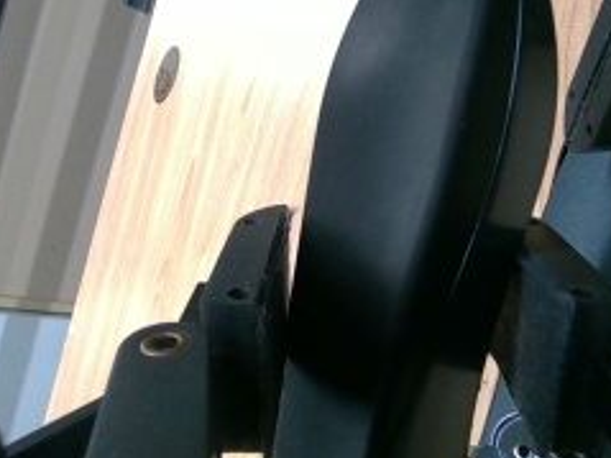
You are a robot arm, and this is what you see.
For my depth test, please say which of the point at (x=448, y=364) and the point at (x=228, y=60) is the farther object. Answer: the point at (x=228, y=60)
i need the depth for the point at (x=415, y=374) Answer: 6.7 cm
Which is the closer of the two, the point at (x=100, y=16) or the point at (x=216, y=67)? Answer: the point at (x=216, y=67)
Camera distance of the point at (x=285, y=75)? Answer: 30.9 cm
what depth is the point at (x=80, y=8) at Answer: 135.1 cm
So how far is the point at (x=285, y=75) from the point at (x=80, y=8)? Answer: 125.2 cm
